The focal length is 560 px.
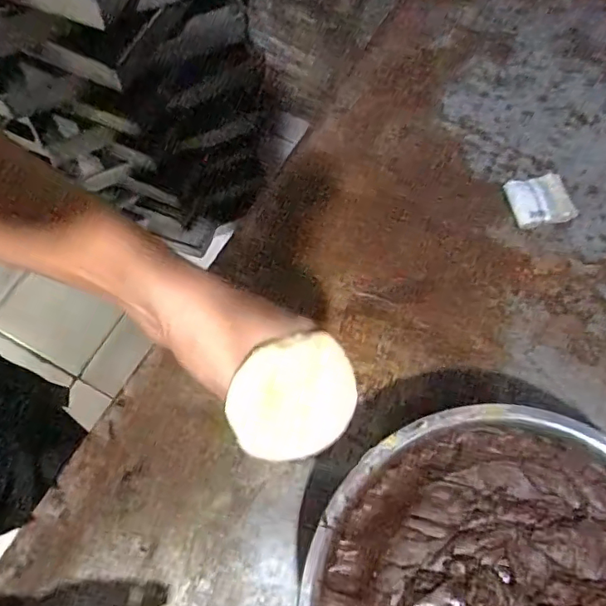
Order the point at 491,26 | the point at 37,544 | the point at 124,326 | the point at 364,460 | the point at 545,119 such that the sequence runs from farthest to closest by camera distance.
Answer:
the point at 124,326, the point at 491,26, the point at 545,119, the point at 37,544, the point at 364,460

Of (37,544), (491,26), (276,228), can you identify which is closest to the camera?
(37,544)

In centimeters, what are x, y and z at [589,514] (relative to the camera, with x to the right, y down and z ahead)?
(25.7, 18.9, 49.9)

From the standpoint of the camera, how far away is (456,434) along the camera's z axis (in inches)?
20.64

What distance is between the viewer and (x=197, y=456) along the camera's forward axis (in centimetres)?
61.1

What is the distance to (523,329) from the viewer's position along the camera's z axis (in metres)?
0.682

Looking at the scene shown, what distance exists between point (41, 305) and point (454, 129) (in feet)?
3.798

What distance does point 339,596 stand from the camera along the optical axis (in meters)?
0.487

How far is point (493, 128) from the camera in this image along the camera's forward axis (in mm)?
813

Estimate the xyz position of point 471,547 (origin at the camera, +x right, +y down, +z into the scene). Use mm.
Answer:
(146, 212, 484)

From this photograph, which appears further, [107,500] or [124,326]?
[124,326]

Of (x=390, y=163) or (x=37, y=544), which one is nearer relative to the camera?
(x=37, y=544)

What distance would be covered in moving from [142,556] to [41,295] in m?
1.084

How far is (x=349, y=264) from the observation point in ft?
2.353

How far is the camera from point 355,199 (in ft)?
2.421

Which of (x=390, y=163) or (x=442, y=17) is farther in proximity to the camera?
(x=442, y=17)

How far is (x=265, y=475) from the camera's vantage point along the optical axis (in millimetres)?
605

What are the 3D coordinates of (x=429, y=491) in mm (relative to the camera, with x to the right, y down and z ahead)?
(114, 170, 504)

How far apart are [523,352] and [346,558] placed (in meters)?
0.328

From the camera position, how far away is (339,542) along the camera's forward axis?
50.7 centimetres

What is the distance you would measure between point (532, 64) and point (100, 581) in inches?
35.68

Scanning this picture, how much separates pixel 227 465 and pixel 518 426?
30.3cm

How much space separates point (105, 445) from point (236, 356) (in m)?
0.369
